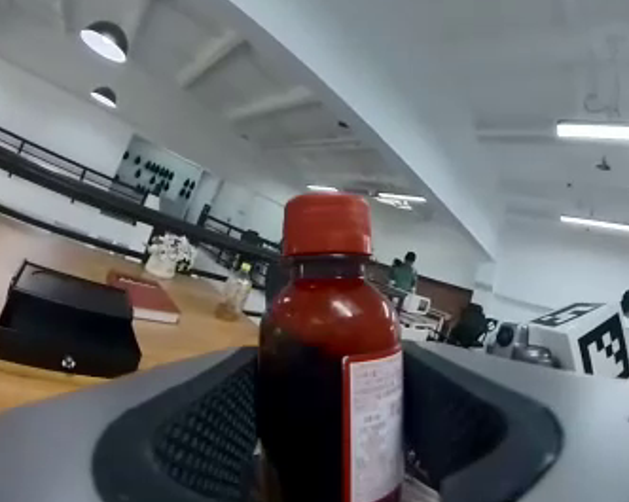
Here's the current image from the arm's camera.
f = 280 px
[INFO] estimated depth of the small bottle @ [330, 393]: 0.092m
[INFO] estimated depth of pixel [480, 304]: 5.354m
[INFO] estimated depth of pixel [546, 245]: 4.668m
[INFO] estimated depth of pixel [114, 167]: 5.528m
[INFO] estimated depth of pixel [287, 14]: 1.402m
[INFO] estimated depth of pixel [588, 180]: 3.409m
